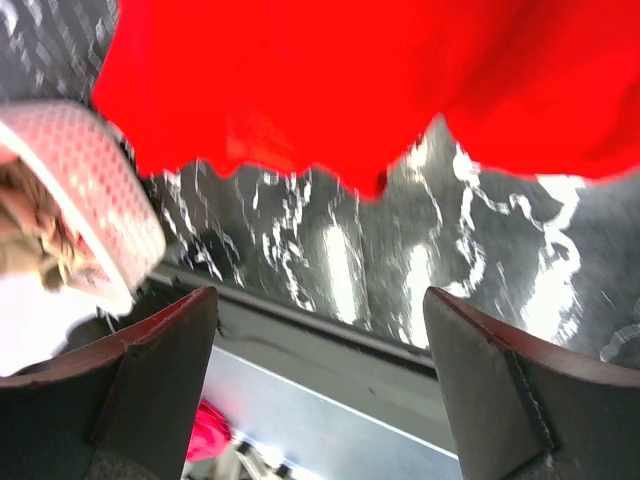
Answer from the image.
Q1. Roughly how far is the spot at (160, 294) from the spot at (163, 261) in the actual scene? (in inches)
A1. They're about 2.6 inches apart.

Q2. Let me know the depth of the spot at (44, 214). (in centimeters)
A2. Its depth is about 45.2 centimeters.

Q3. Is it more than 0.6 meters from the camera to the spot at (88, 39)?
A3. No.

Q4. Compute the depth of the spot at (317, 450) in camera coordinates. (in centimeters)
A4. Looks like 64.7 centimeters.

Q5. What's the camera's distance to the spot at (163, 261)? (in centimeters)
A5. About 51.4 centimeters.

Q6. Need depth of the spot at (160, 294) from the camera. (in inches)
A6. About 21.8 inches.

